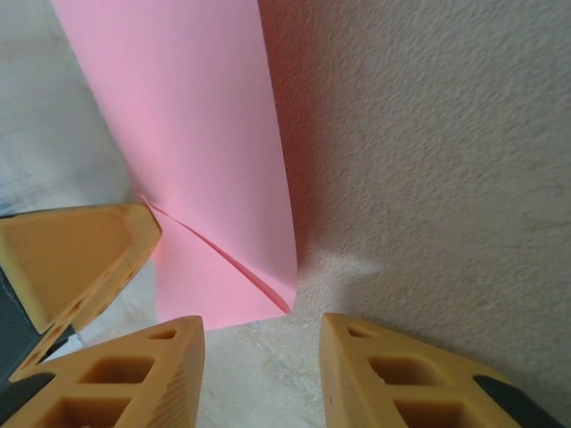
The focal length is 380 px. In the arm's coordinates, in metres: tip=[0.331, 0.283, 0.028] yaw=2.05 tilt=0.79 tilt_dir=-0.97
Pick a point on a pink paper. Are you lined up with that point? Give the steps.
Pink paper: at (168, 42)
Going straight down, the gripper lands at: (306, 296)
Error right in the picture ≈ -0.047 m
Error up in the picture ≈ 0.061 m
Picture right, in the arm's axes = (cos(yaw), sin(yaw)) = (cos(2.05), sin(2.05)) = (-0.461, 0.887)
Picture up, in the arm's axes = (-sin(yaw), cos(yaw)) = (-0.887, -0.461)
Move = error right × picture right + error up × picture up = -0.047 × (-0.461, 0.887) + 0.061 × (-0.887, -0.461) = (-0.032, -0.070) m
Goal = tip + move = (0.331, 0.283) + (-0.032, -0.070) = (0.299, 0.213) m
Distance to move = √((-0.032)² + (-0.070)²) = 0.077 m
Lined up (within 0.02 m)? 0.077 ≥ 0.02, so no
